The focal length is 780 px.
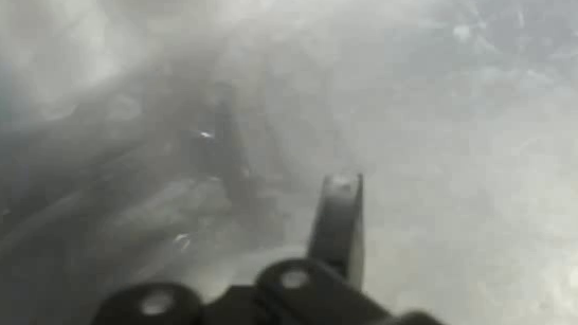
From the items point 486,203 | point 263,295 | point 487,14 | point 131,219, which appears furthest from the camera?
point 131,219

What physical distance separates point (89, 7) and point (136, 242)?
0.072 metres

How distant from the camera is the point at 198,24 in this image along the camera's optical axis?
22.2 cm

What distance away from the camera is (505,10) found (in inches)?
7.75

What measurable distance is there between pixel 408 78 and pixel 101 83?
3.48 inches

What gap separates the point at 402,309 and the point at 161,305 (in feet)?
0.480

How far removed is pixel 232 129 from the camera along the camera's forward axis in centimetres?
23.4

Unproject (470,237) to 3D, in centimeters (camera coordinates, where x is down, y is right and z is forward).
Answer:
(2.3, 5.4, 22.9)

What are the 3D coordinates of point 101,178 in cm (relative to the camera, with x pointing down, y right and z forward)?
(0.4, -5.4, 24.5)

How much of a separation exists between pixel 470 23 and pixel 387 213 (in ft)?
0.209

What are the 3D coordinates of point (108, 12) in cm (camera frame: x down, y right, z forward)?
(-4.2, -4.9, 22.7)

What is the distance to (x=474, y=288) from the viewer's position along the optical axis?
23.6 centimetres

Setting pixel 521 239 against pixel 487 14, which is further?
pixel 521 239

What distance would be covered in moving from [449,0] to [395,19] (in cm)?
1.6

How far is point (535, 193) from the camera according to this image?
0.217 meters

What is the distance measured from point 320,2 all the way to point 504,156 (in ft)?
0.221

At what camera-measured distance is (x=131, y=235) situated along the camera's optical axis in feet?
0.825

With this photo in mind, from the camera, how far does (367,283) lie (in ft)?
0.805

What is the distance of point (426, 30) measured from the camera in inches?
8.08

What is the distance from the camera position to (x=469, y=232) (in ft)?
0.749

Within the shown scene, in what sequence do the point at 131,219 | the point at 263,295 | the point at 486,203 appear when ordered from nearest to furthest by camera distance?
the point at 263,295 < the point at 486,203 < the point at 131,219

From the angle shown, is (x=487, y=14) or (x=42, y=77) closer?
(x=487, y=14)

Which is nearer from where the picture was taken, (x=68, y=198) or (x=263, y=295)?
(x=263, y=295)
